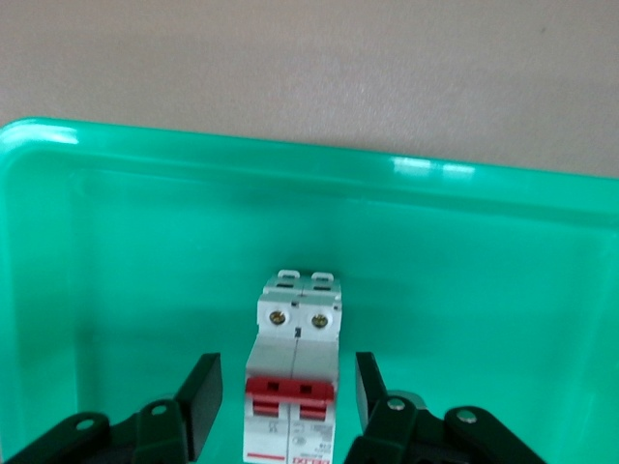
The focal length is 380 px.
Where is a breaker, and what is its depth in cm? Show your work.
Pixel: (293, 364)
Edges: (247, 365), (338, 370)
Apparent size = sqrt((338 - 247)**2 + (370 - 365)**2) = 91 px
Real size ~ 3.4 cm
Depth = focal length * real size / apparent size = 380 * 3.4 / 91 = 14.2 cm
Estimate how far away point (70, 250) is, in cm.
20.3
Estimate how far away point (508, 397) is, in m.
0.207
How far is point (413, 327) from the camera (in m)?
0.202
